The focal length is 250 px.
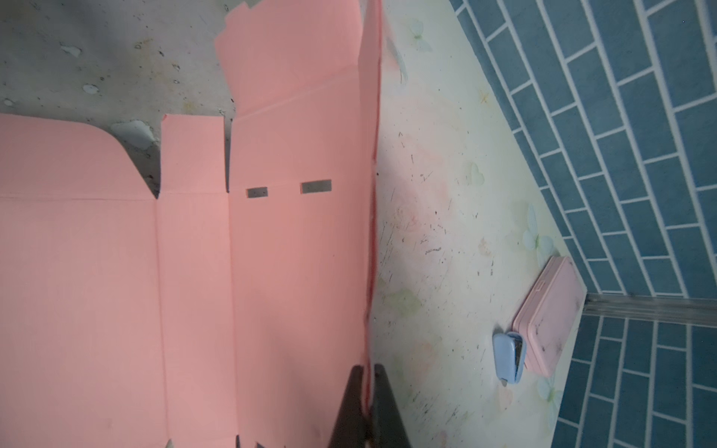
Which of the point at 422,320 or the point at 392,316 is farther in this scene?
the point at 422,320

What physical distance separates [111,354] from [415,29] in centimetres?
43.5

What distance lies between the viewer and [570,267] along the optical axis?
451 millimetres

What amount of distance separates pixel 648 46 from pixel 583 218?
276mm

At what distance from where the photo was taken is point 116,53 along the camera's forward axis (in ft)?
0.558

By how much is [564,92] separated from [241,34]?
1.589 feet

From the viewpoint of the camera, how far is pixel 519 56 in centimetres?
41.1

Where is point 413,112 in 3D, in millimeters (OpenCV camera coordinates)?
(62, -146, 322)

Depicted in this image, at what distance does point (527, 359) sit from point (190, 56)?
0.515 metres

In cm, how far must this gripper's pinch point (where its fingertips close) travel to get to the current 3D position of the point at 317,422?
4.6

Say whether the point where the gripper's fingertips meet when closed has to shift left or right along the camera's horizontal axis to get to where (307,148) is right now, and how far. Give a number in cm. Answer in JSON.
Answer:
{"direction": "left", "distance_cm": 2.6}

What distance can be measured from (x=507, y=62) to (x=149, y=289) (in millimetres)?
551

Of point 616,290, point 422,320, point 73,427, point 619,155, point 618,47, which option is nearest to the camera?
point 73,427

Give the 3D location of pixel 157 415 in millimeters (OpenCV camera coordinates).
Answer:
(-120, 97, 145)

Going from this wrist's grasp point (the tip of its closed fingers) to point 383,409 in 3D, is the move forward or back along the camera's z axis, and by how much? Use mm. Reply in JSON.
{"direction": "back", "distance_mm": 23}

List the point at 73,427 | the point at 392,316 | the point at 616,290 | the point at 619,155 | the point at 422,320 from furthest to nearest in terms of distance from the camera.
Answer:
1. the point at 616,290
2. the point at 619,155
3. the point at 422,320
4. the point at 392,316
5. the point at 73,427

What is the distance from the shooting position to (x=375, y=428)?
66 millimetres

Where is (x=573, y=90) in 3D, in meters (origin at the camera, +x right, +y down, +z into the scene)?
(0.326, -0.212, 0.396)

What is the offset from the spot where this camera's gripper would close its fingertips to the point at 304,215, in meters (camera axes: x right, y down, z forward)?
(-0.027, -0.059, 0.026)

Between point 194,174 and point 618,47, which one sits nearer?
point 194,174

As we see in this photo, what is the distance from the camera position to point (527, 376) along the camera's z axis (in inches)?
15.44

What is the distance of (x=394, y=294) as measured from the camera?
0.273 meters

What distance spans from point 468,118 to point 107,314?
0.440 m

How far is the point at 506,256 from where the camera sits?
1.310ft

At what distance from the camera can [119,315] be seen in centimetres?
13.8

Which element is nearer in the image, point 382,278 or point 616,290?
point 382,278

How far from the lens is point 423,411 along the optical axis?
0.275m
